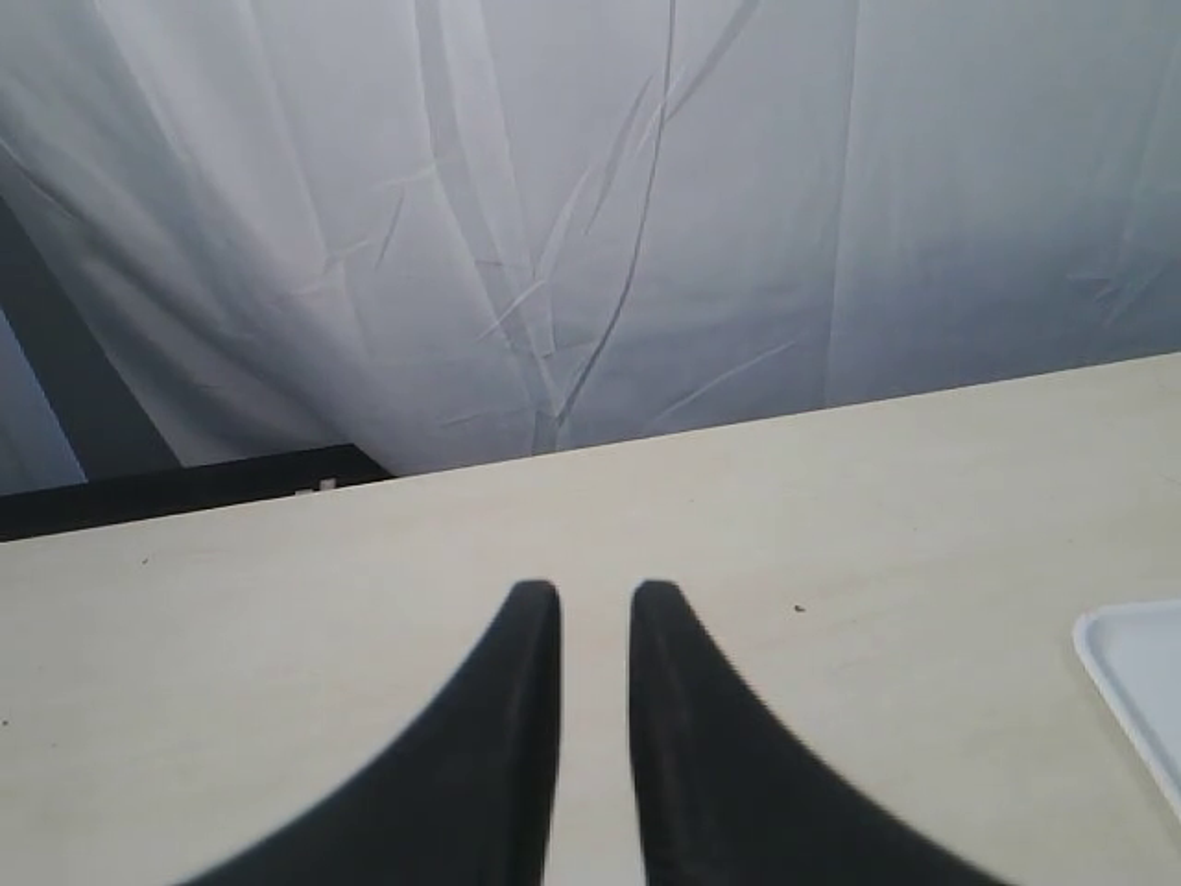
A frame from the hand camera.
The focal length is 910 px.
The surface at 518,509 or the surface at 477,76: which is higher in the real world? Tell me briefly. The surface at 477,76 is higher.
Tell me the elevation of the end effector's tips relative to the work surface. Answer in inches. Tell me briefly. I'd estimate 11.9 inches.
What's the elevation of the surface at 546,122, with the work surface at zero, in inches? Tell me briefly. Its height is 7.7 inches.
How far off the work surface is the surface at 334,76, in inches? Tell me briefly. It's 9.5 inches up.
